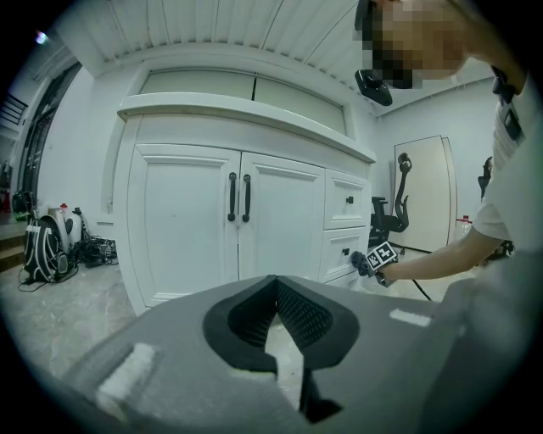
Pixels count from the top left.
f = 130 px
Operator: What's the camera depth reading for pixel x=160, y=158 (cm)?
Robot: Somewhere near 23.4 cm.
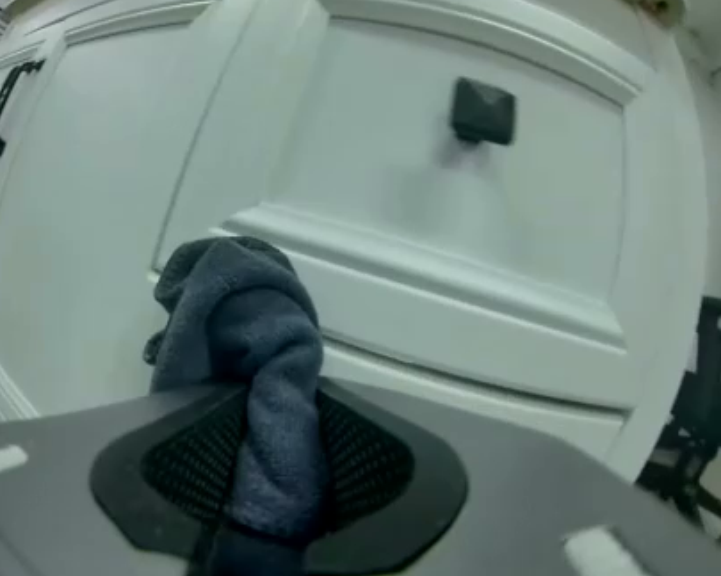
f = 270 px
Operator: What's the camera depth reading for pixel x=111, y=331 (cm)?
Robot: Somewhere near 11.3 cm.
